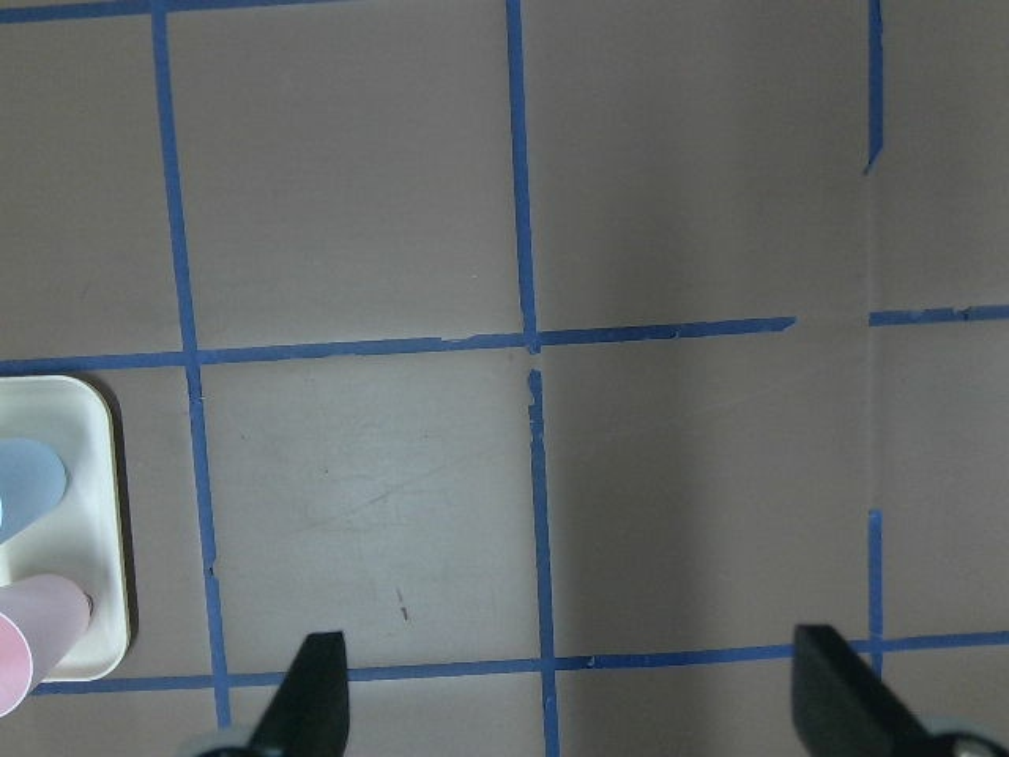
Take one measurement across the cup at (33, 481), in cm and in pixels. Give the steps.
True span ≈ 5.8 cm
Endpoints: (33, 440), (33, 522)
Apparent span = 522 - 440 = 82 px
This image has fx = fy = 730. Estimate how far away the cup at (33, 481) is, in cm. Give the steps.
Distance from the camera = focal length · true span / apparent span = 730 · 5.8 / 82 = 51.6 cm
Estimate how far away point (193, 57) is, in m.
0.494
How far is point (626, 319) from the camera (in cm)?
51.2
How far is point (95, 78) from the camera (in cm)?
49.5
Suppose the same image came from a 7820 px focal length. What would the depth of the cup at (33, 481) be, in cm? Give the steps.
Distance from the camera = focal length · true span / apparent span = 7820 · 5.8 / 82 = 553.1 cm
